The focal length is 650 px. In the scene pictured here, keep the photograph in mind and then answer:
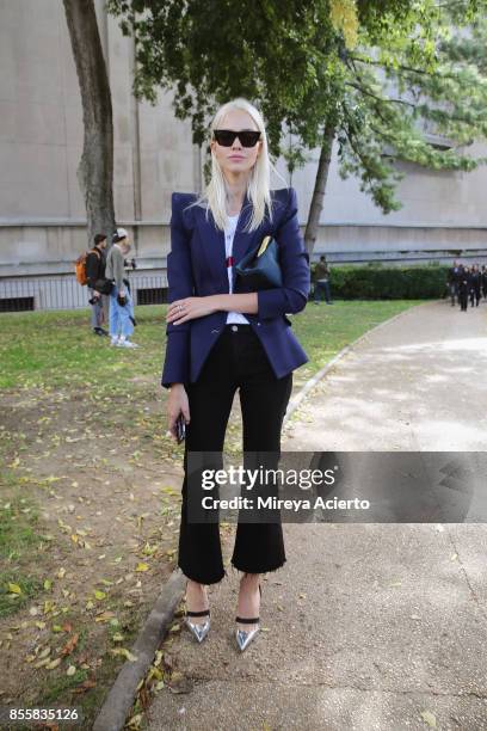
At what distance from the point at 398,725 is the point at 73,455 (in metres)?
3.89

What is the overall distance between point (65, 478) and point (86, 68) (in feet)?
34.9

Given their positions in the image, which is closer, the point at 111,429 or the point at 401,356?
the point at 111,429

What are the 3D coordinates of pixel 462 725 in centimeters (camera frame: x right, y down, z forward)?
(86, 141, 255)

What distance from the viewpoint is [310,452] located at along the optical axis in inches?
239

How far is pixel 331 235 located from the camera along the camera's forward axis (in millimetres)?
30375

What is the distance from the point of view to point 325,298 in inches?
1038

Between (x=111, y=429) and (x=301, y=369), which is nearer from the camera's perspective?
(x=111, y=429)

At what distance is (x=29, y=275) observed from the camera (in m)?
20.8

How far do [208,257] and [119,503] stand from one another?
2.60 metres

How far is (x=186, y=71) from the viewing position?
1373 centimetres

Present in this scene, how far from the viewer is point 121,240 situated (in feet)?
37.3

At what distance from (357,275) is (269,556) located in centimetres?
2598

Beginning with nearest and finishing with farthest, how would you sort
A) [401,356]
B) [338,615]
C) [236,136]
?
[236,136], [338,615], [401,356]

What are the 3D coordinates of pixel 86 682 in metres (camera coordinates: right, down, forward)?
(-0.67, 1.35, 2.78)

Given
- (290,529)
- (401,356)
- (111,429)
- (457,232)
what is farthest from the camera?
(457,232)

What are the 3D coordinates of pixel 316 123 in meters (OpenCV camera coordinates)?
(1.66, -5.48, 14.74)

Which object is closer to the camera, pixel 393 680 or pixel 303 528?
pixel 393 680

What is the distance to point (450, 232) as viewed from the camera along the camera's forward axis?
37688 mm

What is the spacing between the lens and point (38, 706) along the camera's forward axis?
2.66m

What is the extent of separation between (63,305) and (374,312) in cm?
1022

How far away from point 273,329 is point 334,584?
1682 millimetres

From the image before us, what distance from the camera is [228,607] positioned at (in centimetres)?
340
